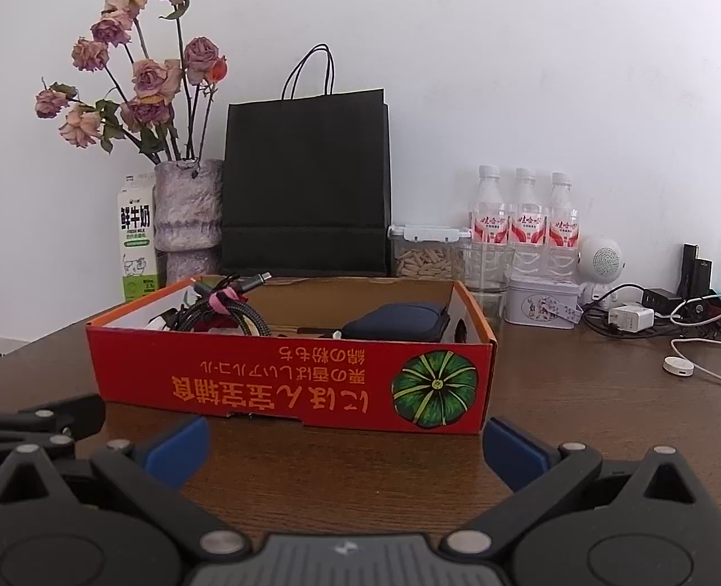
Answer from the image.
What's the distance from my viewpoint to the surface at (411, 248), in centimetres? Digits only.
59.2
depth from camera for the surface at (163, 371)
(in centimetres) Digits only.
29.9
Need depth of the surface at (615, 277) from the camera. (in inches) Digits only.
23.6
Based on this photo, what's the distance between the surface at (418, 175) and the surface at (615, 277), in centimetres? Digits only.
36.9
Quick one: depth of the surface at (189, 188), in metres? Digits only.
0.612
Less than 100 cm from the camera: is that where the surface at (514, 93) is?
Yes.
